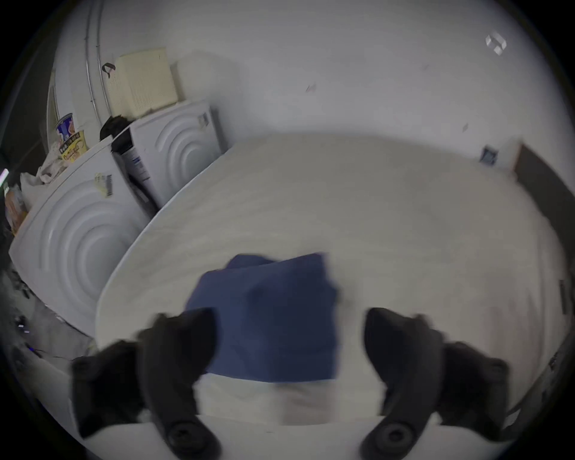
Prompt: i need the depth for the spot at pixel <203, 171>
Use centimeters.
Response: 66.2 cm

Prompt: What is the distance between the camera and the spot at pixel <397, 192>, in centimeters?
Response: 43.1 cm

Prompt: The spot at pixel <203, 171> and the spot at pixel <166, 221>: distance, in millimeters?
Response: 322 mm

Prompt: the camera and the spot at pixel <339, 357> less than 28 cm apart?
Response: Yes

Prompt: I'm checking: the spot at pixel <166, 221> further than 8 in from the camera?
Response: Yes

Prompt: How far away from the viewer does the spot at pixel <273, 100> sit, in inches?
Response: 32.5 in

